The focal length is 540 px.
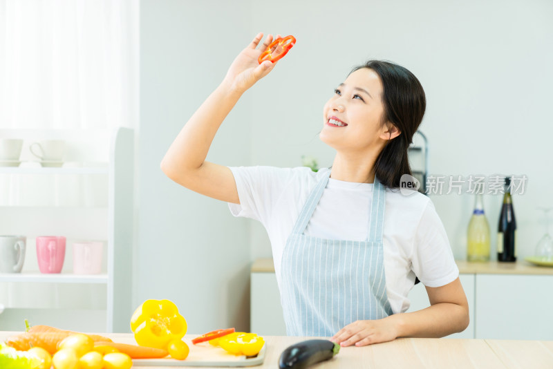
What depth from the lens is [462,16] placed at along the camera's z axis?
303cm

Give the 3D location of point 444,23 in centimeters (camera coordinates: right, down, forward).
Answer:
(95, -91, 304)

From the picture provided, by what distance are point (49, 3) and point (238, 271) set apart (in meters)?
1.57

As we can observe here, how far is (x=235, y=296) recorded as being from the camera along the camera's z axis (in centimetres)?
282

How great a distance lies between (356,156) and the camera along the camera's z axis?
150 centimetres

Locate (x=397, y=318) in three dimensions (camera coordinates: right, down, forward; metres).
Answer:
(0.27, 0.30, 1.21)

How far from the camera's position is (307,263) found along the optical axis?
135cm

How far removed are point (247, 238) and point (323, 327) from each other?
5.74 feet

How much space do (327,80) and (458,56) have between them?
2.45 feet

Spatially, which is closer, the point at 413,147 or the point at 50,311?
the point at 50,311

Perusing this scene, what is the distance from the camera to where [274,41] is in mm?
1342

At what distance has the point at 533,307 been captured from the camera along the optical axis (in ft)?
8.63

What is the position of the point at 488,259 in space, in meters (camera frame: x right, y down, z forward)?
(1.16, 0.41, 2.93)

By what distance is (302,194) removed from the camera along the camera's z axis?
147 centimetres

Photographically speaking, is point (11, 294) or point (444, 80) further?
point (444, 80)

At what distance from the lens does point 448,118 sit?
9.93 ft

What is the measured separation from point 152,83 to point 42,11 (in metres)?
0.54

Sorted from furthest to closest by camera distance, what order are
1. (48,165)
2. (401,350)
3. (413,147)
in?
1. (413,147)
2. (48,165)
3. (401,350)

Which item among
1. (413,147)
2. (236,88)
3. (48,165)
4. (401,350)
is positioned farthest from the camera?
(413,147)

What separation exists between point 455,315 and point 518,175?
1889 mm

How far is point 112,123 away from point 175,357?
1426 millimetres

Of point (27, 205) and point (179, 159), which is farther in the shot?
point (27, 205)

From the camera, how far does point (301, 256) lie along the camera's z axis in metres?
1.36
